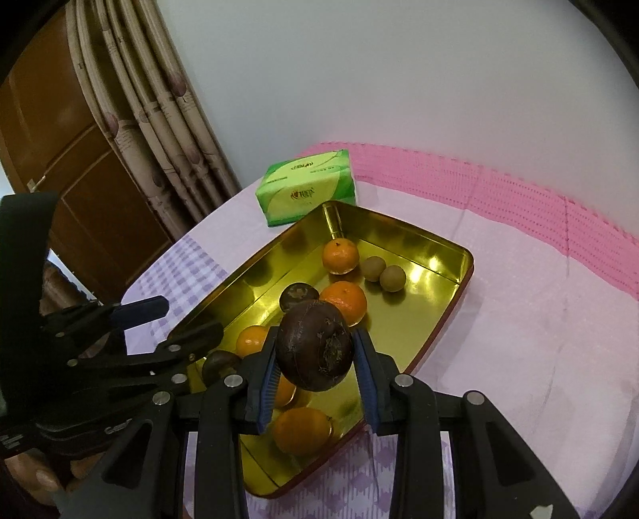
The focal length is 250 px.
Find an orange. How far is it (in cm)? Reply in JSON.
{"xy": [347, 296], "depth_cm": 19.7}
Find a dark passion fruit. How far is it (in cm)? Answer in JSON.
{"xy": [314, 345], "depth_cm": 9.3}
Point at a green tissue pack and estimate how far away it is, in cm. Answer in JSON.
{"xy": [294, 186], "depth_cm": 30.6}
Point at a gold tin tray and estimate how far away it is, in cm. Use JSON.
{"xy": [402, 321], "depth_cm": 20.2}
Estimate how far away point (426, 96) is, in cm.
31.0
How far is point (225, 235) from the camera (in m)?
0.38
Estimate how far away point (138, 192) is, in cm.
87.6
